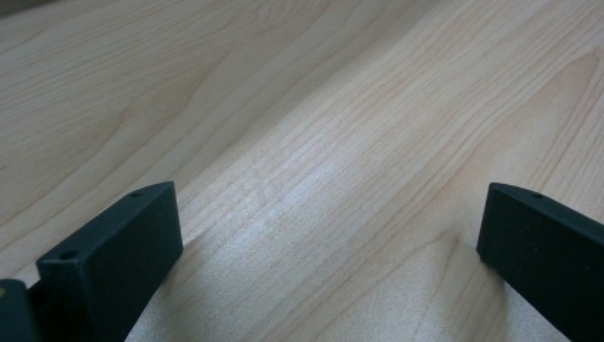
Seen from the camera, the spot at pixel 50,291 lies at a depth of 5.4cm.
